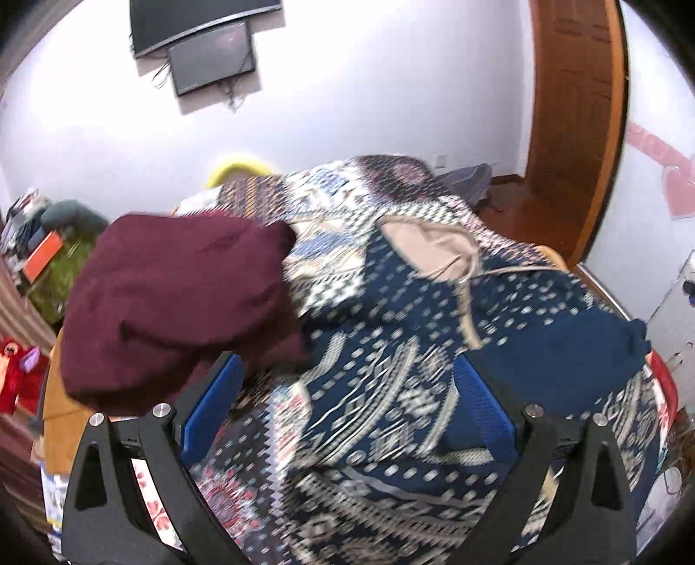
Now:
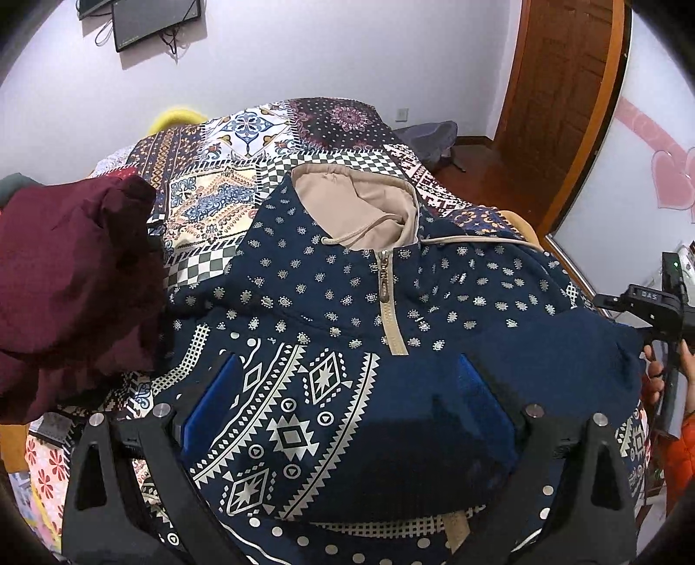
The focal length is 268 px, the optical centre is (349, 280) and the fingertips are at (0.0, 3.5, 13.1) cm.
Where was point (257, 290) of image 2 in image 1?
[381, 307]
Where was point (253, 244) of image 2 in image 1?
[372, 277]
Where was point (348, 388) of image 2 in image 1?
[448, 370]
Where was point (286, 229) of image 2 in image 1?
[389, 267]
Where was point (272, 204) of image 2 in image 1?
[374, 249]
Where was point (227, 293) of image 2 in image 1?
[360, 310]
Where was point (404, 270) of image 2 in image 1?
[475, 293]
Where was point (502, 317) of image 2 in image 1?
[540, 319]
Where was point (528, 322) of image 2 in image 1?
[557, 321]
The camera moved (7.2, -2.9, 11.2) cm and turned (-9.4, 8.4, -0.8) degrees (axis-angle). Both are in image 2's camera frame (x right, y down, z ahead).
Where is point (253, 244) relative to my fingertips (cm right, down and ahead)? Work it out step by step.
In image 1: (372, 277)
Lens distortion: too large to triangulate
Depth: about 24.7 cm
Right of the camera: about -9.4 cm
Down from the camera: about -3.4 cm
Offset = (right, down, depth) - fingertips = (-9.4, -3.4, 24.7) - (0.0, 3.5, 13.1) = (-9.4, -6.9, 11.6) cm
Between the fingers? no
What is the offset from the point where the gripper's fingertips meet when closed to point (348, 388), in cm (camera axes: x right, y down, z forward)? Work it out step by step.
In image 1: (448, 370)
Lens distortion: small
Corrected for the turn = (448, 370) rotated by (9.4, -8.4, 0.8) degrees = (402, 322)
Disparity in y = 322 - 388 = -66 px
Pixels from centre = 322 - 280 = 42 px
Depth = (focal length * move down - pixels from centre * move ahead) / disparity = (268 * (-2.9) - 42 * 11.2) / (-66) = (-777.2 - 470.4) / (-66) = -1247.6 / (-66) = 18.9 cm
Right of the camera: about -0.1 cm
Down from the camera: about 8.1 cm
Offset = (right, down, depth) - fingertips = (-0.1, 8.1, 18.9) - (0.0, 3.5, 13.1) = (-0.1, 4.6, 5.8) cm
Between the fingers? no
